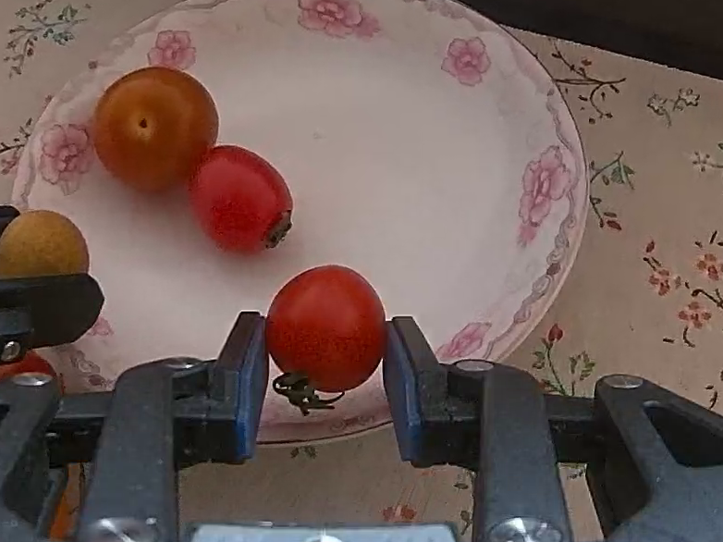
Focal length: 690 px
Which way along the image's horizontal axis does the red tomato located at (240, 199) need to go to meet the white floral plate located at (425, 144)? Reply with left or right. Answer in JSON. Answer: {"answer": "right"}
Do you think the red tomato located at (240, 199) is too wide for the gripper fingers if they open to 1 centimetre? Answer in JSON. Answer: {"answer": true}
